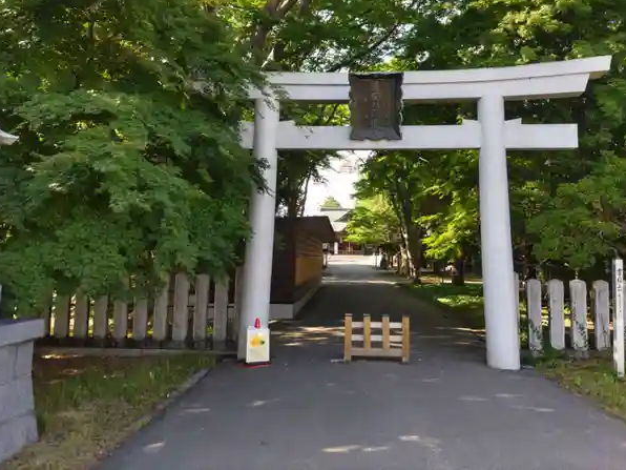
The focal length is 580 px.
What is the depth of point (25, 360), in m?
5.262
